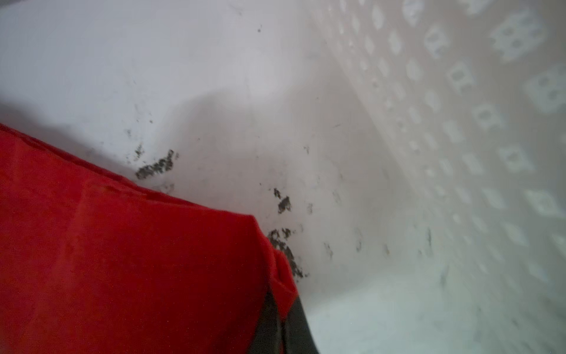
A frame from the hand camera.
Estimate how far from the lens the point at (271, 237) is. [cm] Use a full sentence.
The point at (271, 237) appears at a camera distance of 11.6 centimetres.
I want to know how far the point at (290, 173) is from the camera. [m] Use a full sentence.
The point at (290, 173) has a depth from the camera of 0.122 metres.
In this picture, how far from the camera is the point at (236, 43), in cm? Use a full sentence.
The camera sees the point at (236, 43) at a depth of 13.5 centimetres.
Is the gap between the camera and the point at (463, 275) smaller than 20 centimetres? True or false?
true
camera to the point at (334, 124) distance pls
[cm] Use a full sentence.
In this image, the depth of the point at (334, 124) is roughly 12.7 centimetres.
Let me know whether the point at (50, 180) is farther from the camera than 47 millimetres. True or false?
true
